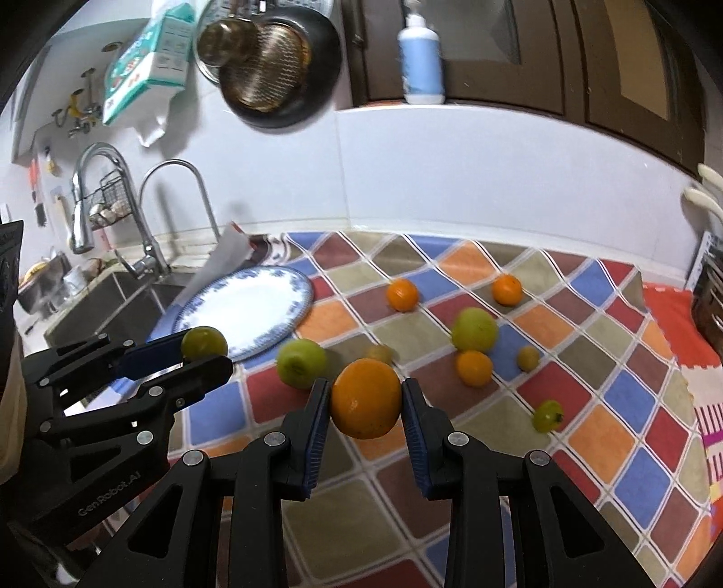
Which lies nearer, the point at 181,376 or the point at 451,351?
the point at 181,376

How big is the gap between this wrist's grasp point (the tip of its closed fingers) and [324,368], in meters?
0.134

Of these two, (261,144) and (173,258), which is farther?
(173,258)

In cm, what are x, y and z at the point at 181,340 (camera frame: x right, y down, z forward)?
(-11.0, 1.8, 14.0)

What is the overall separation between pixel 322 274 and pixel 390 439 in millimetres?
291

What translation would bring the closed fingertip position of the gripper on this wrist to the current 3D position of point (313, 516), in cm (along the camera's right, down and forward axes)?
(-4.0, 11.9, 3.8)

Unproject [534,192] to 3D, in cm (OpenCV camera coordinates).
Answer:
(25.7, -18.1, 34.0)

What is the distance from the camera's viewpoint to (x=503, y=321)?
316mm

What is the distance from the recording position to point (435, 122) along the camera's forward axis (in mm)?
324

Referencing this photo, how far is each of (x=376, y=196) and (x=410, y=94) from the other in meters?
0.180

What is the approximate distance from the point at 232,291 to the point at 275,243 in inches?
5.24

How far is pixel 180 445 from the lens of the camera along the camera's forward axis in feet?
0.699

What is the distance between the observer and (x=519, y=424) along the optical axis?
20.9cm

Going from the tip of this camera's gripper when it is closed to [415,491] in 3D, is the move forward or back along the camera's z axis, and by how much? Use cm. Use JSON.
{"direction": "forward", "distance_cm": 4.9}

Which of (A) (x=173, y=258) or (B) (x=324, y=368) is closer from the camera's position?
(B) (x=324, y=368)

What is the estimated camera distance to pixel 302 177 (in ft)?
1.435

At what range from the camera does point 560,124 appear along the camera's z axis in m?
0.258

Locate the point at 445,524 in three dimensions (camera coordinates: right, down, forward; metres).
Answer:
(0.058, 0.156, 0.154)

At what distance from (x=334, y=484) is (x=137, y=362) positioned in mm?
166

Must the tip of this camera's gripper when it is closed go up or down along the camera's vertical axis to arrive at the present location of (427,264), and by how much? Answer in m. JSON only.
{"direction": "up", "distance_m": 0.109}

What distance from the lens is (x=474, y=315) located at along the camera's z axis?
263 mm

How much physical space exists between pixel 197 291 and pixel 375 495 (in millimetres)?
418

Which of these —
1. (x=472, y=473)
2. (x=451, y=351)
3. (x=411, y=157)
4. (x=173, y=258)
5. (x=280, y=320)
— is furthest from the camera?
(x=173, y=258)

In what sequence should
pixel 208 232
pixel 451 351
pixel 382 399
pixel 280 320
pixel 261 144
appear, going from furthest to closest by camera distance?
pixel 208 232 > pixel 261 144 > pixel 280 320 > pixel 451 351 > pixel 382 399

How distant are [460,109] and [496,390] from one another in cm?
36.6

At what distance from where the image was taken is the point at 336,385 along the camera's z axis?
0.114 metres

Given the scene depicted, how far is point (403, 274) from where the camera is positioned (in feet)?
1.373
